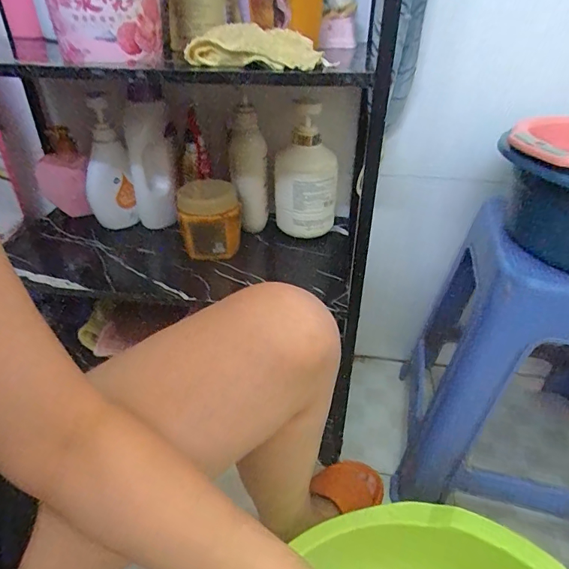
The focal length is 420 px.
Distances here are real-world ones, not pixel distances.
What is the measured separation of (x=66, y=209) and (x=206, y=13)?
1.425ft

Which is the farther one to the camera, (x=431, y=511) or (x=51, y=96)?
(x=51, y=96)

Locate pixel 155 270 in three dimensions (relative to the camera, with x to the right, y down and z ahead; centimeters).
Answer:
(-20.2, -2.2, 65.5)

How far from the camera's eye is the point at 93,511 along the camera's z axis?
286 millimetres

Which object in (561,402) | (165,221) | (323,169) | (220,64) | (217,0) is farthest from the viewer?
(561,402)

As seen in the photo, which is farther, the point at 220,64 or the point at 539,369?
the point at 539,369

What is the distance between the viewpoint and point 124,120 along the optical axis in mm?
656

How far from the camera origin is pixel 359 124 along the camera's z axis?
59.7 cm

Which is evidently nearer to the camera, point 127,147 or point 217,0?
point 217,0

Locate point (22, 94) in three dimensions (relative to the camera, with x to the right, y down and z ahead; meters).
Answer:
(-0.456, -0.329, 0.727)

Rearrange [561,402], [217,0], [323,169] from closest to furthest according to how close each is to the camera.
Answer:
1. [217,0]
2. [323,169]
3. [561,402]

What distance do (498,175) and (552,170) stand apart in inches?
11.11

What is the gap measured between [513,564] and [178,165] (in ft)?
2.341

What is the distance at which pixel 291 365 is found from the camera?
0.340 m

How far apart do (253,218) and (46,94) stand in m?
0.395

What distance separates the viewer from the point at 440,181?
767 millimetres

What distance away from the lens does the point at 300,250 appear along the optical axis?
71.3 centimetres

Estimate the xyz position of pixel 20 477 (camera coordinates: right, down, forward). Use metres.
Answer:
(-0.183, 0.134, 0.291)

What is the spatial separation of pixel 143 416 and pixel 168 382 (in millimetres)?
32

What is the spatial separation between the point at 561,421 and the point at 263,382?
81.9 centimetres

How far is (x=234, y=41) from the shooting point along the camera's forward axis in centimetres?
48.3

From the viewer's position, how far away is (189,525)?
10.80 inches

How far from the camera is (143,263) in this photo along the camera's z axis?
2.189ft
